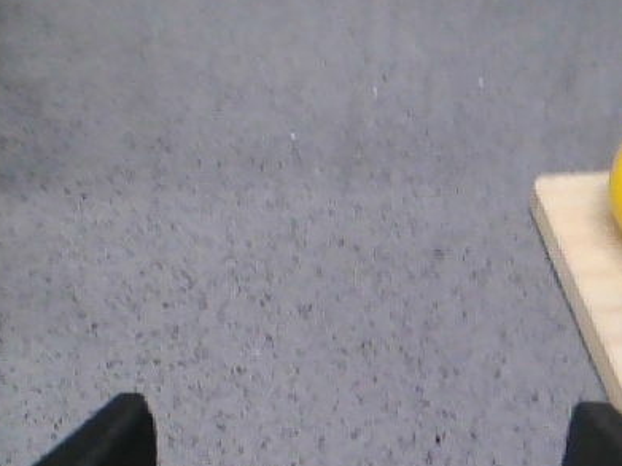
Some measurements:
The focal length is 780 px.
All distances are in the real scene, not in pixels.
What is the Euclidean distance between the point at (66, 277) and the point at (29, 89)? 7.2 in
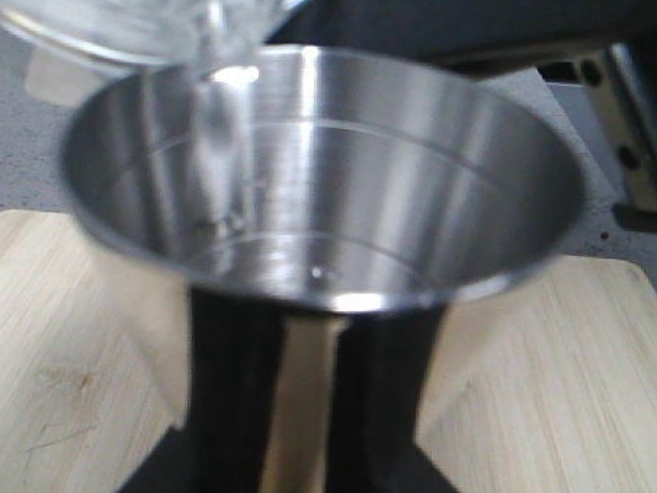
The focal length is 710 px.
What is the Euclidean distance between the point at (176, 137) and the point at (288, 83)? 0.6 in
